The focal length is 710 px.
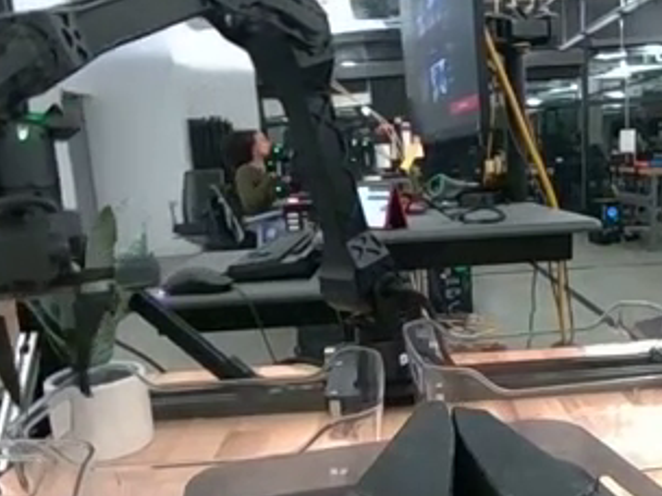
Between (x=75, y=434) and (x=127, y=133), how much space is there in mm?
4941

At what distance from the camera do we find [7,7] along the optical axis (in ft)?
2.51

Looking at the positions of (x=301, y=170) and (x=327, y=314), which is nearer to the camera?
(x=301, y=170)

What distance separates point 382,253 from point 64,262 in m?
0.33

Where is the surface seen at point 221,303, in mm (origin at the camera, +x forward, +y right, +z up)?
(1120, -170, -89)

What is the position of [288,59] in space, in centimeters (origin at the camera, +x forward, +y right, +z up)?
(67.6, -3.8, 17.3)

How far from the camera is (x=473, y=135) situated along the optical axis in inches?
44.06

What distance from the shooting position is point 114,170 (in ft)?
17.75

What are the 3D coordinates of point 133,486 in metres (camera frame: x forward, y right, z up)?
(0.611, -0.170, -0.207)

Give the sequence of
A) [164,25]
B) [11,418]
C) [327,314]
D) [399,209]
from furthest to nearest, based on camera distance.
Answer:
[399,209], [327,314], [11,418], [164,25]

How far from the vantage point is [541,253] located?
1.19m

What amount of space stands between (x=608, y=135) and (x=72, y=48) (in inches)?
213.00

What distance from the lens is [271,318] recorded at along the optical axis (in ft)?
3.68

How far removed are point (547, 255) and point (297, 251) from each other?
0.44 m

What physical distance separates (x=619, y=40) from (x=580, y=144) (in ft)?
2.84

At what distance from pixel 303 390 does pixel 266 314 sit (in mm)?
360

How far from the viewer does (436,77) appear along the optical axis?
1.33m

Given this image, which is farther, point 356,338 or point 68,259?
point 356,338

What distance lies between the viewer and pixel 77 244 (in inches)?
21.52

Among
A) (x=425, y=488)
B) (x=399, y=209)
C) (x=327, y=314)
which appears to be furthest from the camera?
(x=399, y=209)

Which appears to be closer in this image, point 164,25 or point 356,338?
point 164,25

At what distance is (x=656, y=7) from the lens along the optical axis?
209.83 inches

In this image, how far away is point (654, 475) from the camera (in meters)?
0.54
